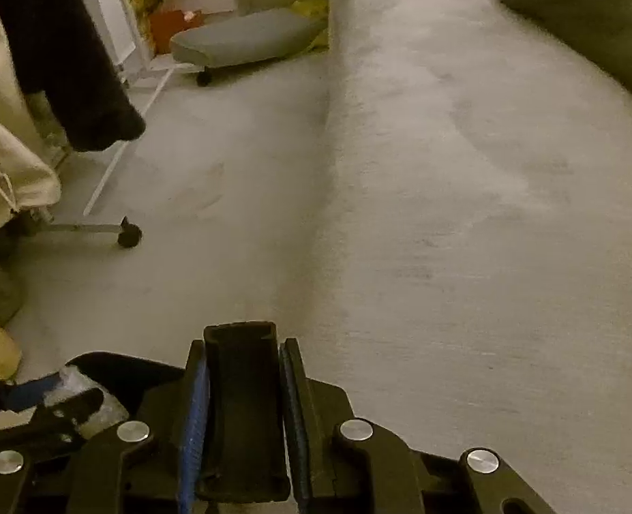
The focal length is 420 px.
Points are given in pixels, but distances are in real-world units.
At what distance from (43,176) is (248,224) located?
1.351 ft

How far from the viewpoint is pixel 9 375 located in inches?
23.34

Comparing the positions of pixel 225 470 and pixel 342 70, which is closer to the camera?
pixel 225 470

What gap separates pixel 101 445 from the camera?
66 mm

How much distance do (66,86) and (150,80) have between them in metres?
0.821

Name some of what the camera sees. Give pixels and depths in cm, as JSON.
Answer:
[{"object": "rolling clothes rack", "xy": [129, 236], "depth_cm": 75.9}, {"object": "grey bed", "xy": [484, 226], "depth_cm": 21.0}, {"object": "grey cushion stool", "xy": [245, 35], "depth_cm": 116.5}]

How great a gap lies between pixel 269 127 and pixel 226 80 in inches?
12.61

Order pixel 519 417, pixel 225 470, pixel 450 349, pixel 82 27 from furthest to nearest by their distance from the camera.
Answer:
pixel 82 27, pixel 450 349, pixel 519 417, pixel 225 470

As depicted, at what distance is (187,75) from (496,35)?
1101mm

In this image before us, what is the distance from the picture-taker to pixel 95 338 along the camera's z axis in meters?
0.650

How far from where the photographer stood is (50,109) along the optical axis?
537 mm

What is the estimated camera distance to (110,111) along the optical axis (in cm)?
49.6

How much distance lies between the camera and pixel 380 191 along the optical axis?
246mm

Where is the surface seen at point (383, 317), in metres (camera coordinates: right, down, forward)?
(0.031, 0.028, 0.190)

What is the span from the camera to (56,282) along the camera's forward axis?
0.725 meters

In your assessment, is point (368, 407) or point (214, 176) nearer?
point (368, 407)

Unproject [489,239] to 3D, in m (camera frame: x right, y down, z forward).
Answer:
(0.091, -0.008, 0.204)

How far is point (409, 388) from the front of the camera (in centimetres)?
16.3
